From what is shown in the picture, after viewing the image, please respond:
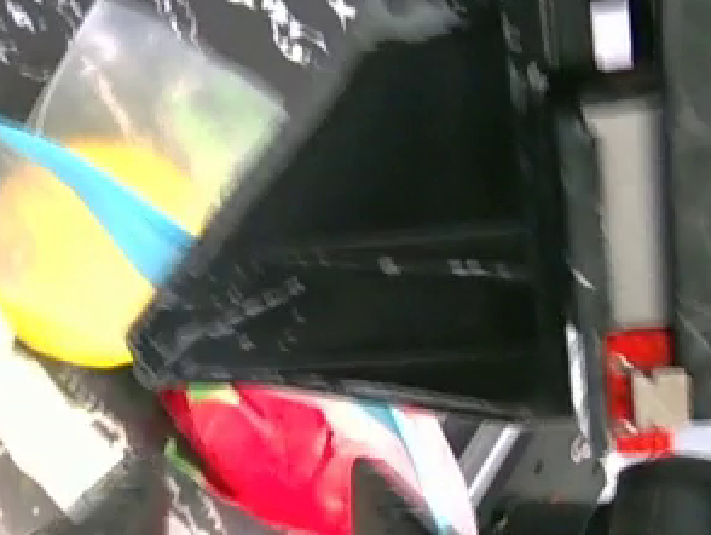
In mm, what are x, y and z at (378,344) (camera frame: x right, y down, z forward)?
(4, 13, 158)

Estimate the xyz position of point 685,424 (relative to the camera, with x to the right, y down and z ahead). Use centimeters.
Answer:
(4.2, 2.0, 12.4)

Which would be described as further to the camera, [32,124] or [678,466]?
[678,466]

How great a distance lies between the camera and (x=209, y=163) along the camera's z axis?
16.88 inches

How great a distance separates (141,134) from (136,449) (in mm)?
139

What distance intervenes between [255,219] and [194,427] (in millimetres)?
202

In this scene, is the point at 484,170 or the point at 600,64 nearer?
the point at 600,64

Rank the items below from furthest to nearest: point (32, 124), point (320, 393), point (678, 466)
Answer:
point (678, 466) → point (32, 124) → point (320, 393)

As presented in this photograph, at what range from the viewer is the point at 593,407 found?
0.127 m

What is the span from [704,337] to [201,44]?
0.359 m

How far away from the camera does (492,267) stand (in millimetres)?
143

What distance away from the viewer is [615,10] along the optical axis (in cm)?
11.3

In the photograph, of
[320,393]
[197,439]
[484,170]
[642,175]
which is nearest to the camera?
[642,175]

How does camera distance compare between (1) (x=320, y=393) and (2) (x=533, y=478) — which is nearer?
(1) (x=320, y=393)

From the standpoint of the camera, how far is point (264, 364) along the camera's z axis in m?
0.165

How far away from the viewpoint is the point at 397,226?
147mm

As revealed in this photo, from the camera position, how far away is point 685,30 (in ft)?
0.343

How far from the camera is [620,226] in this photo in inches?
4.61

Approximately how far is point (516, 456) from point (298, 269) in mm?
400

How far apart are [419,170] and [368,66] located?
0.056 feet

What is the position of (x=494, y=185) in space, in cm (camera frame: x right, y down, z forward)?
(2.0, -1.2, 14.0)

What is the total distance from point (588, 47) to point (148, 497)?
0.076 metres

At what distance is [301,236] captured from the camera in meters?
0.152
